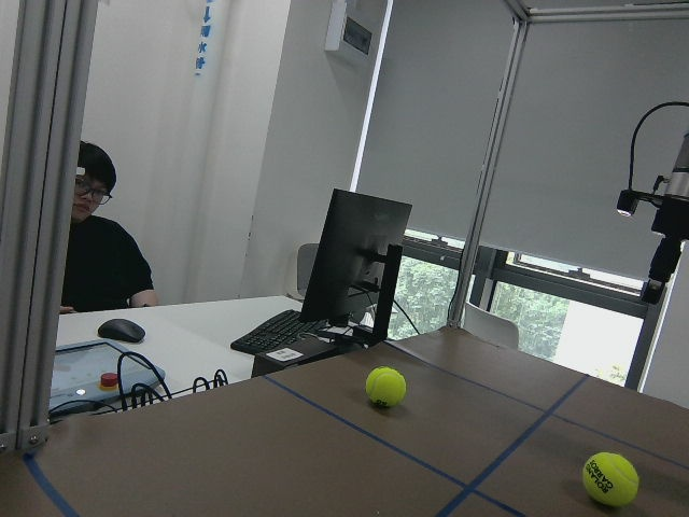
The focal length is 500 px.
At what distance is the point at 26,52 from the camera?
1.333ft

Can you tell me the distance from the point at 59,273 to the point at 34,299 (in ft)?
0.104

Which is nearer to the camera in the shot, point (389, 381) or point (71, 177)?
point (71, 177)

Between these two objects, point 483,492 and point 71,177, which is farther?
point 483,492

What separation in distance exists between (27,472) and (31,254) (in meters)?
0.187

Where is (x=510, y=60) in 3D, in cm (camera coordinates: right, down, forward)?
(41.6, -50.0, 125.0)

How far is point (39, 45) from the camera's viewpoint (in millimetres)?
410

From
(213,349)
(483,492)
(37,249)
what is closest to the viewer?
(37,249)

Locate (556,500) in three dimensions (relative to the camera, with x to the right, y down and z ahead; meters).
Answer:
(0.234, 0.266, 0.553)

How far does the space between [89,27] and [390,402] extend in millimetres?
508

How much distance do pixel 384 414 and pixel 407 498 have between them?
6.49 inches

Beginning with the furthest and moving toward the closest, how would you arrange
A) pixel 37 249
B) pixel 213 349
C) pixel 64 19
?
pixel 213 349, pixel 37 249, pixel 64 19

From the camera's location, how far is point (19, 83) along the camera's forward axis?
409 millimetres

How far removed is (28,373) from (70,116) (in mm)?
232

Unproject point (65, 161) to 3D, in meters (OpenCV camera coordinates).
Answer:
(-0.248, -0.088, 0.442)

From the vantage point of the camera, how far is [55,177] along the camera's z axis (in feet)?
1.448

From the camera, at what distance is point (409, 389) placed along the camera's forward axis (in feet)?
2.390

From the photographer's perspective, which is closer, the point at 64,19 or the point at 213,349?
the point at 64,19

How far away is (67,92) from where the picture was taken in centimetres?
42.9

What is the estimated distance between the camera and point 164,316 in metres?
1.008

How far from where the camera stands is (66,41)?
0.422 m

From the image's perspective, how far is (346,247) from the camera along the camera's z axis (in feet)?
3.093

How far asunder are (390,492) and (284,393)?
0.205 metres
